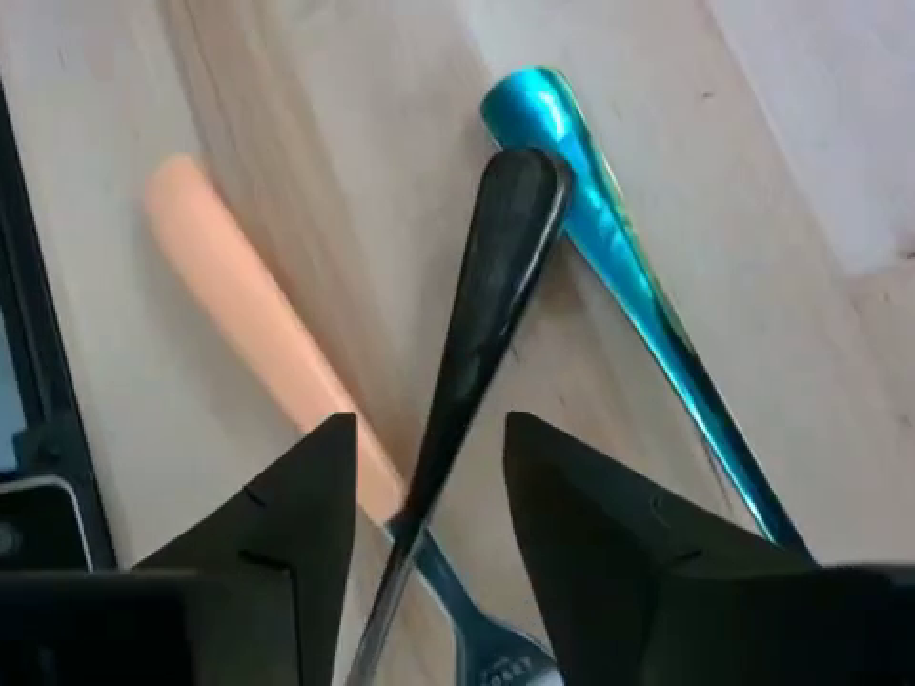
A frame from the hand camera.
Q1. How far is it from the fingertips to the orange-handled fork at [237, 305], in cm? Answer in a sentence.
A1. Right now, the orange-handled fork at [237, 305] is 7.0 cm from the gripper tips.

